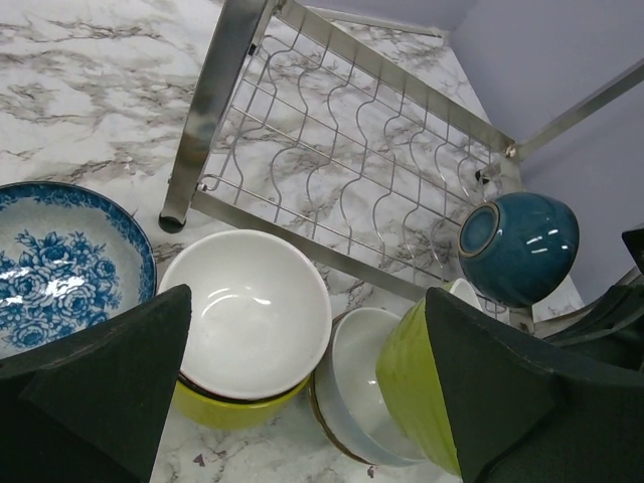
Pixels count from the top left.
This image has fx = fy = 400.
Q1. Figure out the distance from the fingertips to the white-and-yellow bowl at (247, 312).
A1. 17 cm

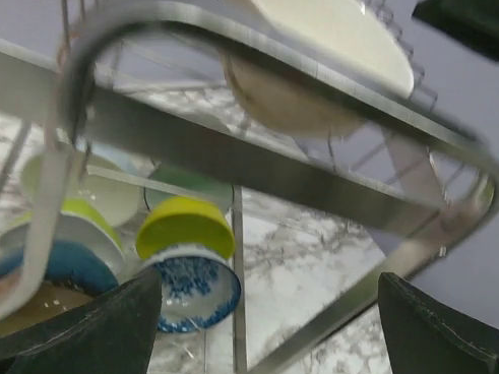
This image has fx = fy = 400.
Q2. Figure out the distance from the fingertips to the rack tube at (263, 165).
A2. 5 cm

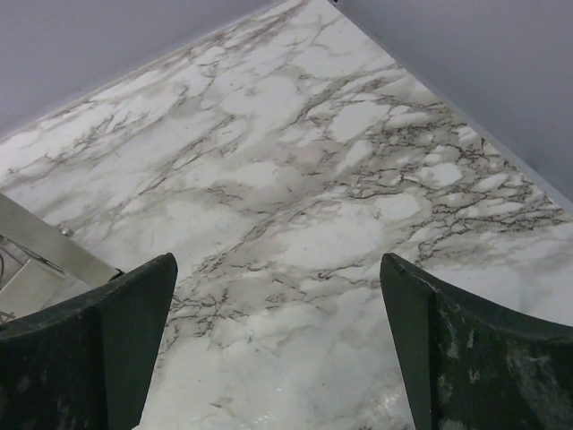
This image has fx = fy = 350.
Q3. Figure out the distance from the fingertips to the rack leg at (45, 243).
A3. 18 cm

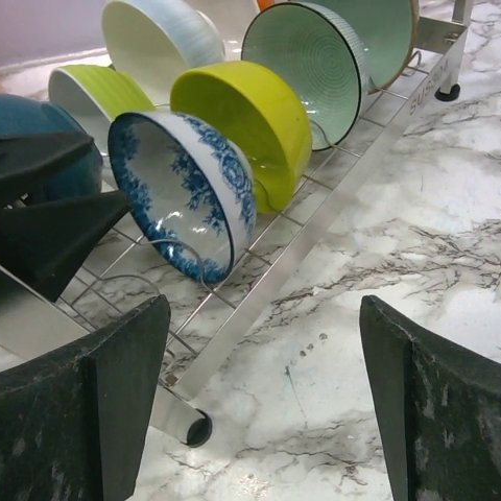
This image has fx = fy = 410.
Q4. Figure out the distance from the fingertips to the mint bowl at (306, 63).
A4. 23 cm

